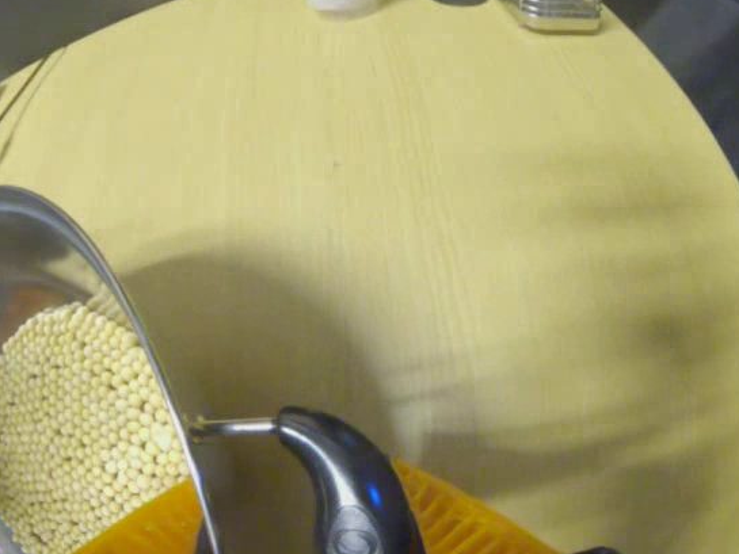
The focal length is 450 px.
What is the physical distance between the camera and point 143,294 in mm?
252

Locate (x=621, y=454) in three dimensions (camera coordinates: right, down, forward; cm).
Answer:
(13.2, 9.8, 17.7)

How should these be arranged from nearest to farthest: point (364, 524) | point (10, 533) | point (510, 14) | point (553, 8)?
1. point (364, 524)
2. point (10, 533)
3. point (553, 8)
4. point (510, 14)

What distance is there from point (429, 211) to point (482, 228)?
0.103 ft

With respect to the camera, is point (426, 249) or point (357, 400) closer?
point (357, 400)

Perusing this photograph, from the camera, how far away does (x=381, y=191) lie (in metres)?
0.251

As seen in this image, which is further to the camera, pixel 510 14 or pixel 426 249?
pixel 510 14

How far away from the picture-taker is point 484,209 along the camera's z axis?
237 millimetres

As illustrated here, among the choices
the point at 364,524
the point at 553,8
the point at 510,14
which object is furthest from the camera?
the point at 510,14

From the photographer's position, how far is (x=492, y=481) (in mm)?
185

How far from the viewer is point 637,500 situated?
16.5 cm

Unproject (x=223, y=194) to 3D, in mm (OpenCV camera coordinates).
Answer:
(-95, -63, 270)

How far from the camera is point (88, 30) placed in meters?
0.410

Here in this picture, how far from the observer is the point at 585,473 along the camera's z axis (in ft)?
0.583

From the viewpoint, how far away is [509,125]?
0.834 feet

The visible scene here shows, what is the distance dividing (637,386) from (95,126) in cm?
47.6

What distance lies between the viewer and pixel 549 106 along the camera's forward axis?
10.05 inches

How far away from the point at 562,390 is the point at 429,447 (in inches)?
2.88

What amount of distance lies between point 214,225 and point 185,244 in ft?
0.080

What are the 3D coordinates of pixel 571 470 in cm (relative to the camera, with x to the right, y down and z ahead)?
(10.4, 10.5, 18.0)

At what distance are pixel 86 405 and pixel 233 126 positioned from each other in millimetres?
236

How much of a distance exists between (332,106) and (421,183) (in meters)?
0.097
